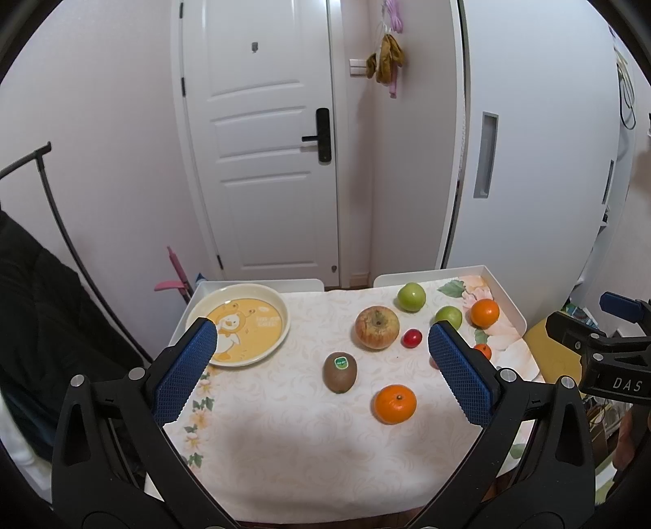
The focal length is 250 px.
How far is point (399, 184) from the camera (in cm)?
82.8
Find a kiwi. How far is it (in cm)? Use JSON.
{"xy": [340, 371], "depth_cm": 31.9}
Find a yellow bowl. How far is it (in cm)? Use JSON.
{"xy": [244, 324], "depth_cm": 43.7}
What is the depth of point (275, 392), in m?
0.324
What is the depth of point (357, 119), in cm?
108.6
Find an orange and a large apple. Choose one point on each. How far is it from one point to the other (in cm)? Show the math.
Orange: at (396, 404), depth ≈ 26.1 cm
Large apple: at (376, 328), depth ≈ 36.0 cm
Gap in the image plane ≈ 7.6 cm
Depth gap = 36.0 − 26.1 = 9.9 cm
Straight-line distance = √(gap in the image plane² + depth gap²) = √(7.6² + 9.9²) = 12.5 cm
